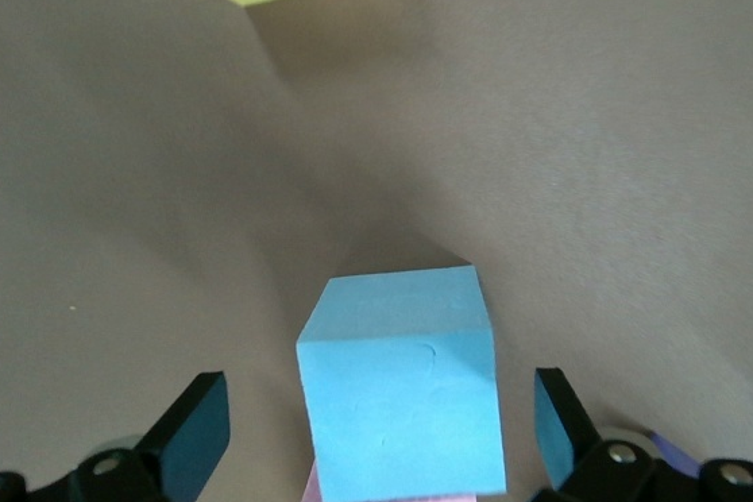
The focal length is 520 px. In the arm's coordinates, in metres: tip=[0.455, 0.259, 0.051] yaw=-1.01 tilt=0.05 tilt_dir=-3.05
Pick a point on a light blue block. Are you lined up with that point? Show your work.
Light blue block: pixel (396, 346)
Spot straight below the gripper: (381, 379)
Error right in the image ≈ 0.005 m
Error up in the image ≈ 0.012 m
Image right, in the arm's axes = (cos(yaw), sin(yaw)) = (cos(-1.01), sin(-1.01)) = (0.532, -0.847)
Image up, in the arm's axes = (-sin(yaw), cos(yaw)) = (0.847, 0.532)
Move = error right * image right + error up * image up = 0.005 * (0.532, -0.847) + 0.012 * (0.847, 0.532) = (0.013, 0.002) m
Target = tip + move = (0.455, 0.259) + (0.013, 0.002) = (0.468, 0.261) m
Length of the move = sqrt(0.013^2 + 0.002^2) = 0.013 m
Lined up (within 0.02 m)? 0.013 < 0.02, so yes
